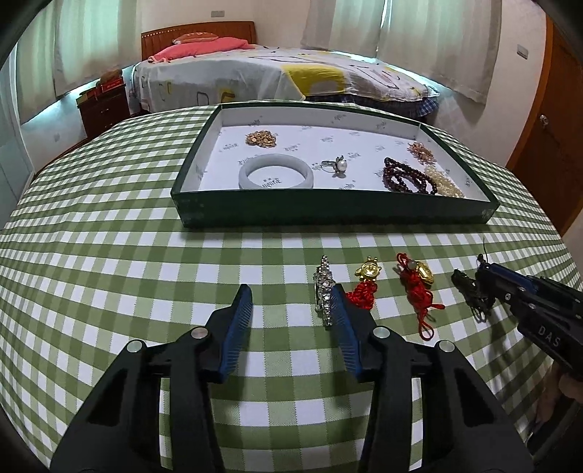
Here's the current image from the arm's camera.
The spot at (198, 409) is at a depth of 39 mm.
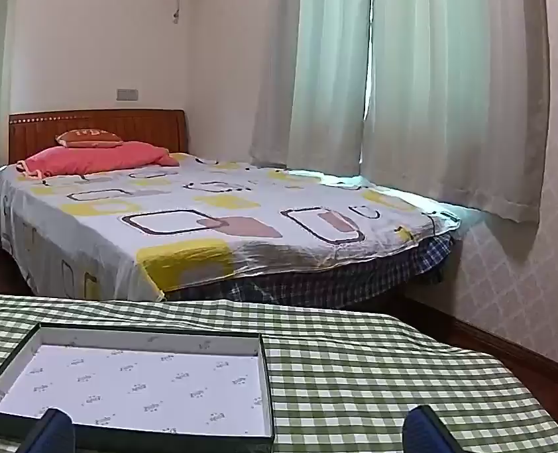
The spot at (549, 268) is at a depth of 1409 mm.
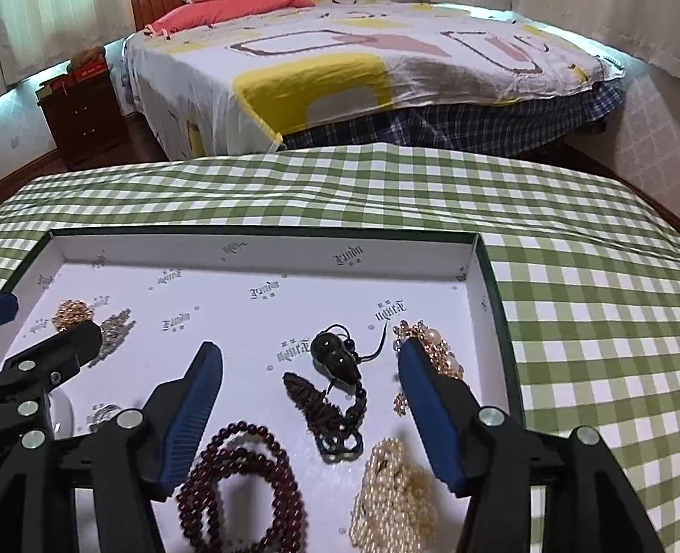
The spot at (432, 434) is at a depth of 86 mm.
